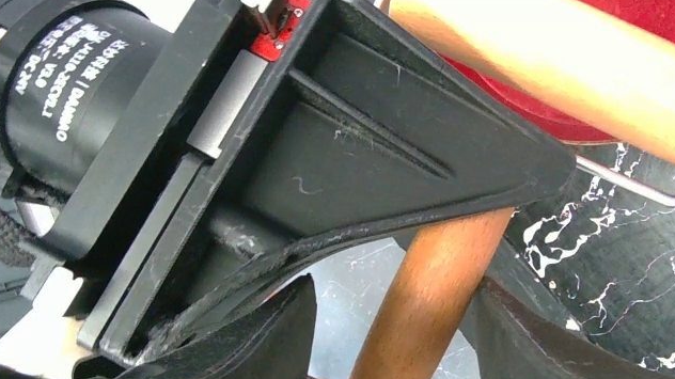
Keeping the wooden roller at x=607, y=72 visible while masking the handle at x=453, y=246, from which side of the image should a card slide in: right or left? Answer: left
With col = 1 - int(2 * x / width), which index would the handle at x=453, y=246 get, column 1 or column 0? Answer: column 0
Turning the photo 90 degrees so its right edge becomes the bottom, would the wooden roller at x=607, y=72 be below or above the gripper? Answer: below
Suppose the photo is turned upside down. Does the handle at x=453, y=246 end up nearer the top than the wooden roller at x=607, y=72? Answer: yes
